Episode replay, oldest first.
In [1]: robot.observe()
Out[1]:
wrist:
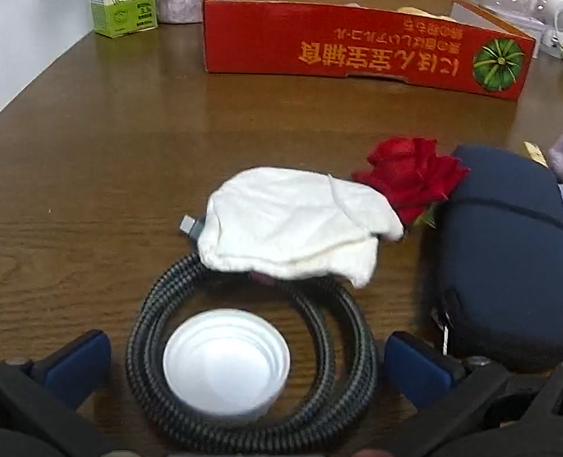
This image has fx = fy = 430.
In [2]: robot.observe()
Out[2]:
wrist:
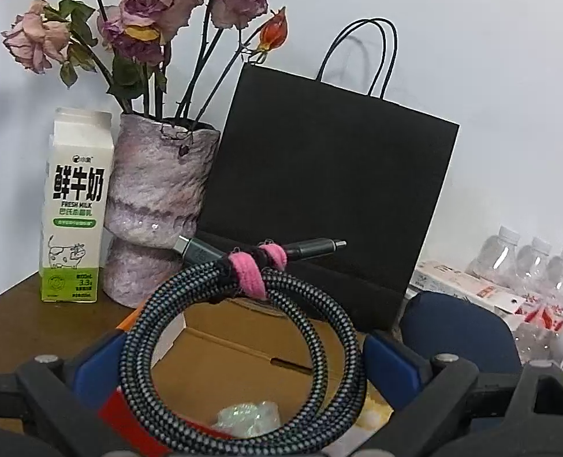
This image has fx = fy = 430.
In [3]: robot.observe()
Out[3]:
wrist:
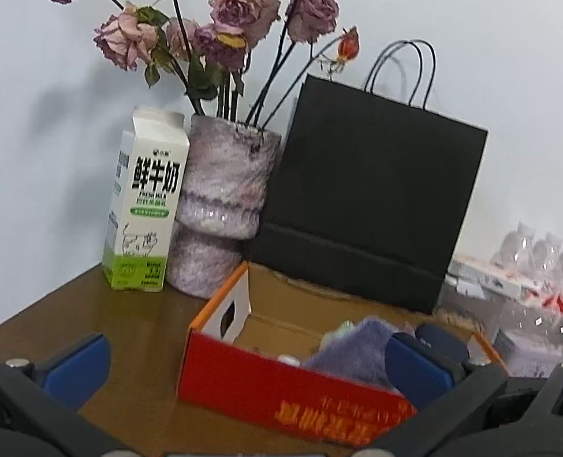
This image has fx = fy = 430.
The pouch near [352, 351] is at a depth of 35.7 cm.
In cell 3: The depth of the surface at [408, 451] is 6.4 cm.
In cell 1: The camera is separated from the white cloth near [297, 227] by 15.2 cm.
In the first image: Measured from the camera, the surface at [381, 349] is 15.9 cm away.
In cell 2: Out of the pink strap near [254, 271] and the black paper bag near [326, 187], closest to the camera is the pink strap.
